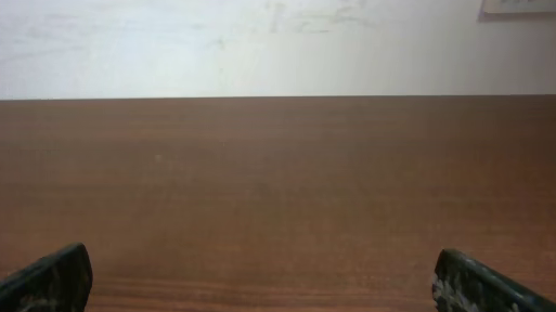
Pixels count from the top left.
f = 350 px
What's the depth of the point at (318, 147) in this frame in cm? No need to be exact. Say it as you would aloud.
Answer: forty-eight centimetres
What's the distance from my viewpoint to the point at (337, 169) in cm? No need to be exact. Say it as you would aloud.
Answer: forty-three centimetres
Tell me the distance from the camera to the point at (546, 39). I need it in cm. No need to be exact. Say it as you would aloud.
Answer: fifty-eight centimetres
Distance of the point at (382, 52) relative to the point at (546, 39) in cm? No need to be exact. Say it as you would aloud.
Answer: twenty-seven centimetres
Kindly provide the distance between the point at (551, 135) and the point at (337, 169). I need it in cm. No need to be exact. Say it as you would aloud.
Answer: thirty-two centimetres
How far into the scene is the point at (120, 65), counting from the camera in cm? No need to be exact. Say it as you would aloud.
Answer: fifty-nine centimetres
i need the depth for the point at (551, 135)
I need it in cm. No need to be exact. Say it as you would aloud.
Answer: fifty centimetres
How much distance separates the camera from the point at (351, 77) in cm? No need to be exact. Say it as you would aloud.
Answer: sixty-one centimetres
